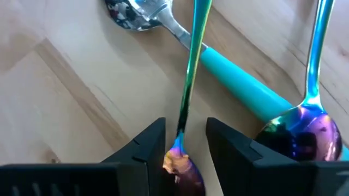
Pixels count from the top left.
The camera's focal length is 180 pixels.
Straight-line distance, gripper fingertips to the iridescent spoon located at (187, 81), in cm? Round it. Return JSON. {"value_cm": 3}
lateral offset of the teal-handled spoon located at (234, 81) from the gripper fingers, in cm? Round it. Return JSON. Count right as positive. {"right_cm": 2}
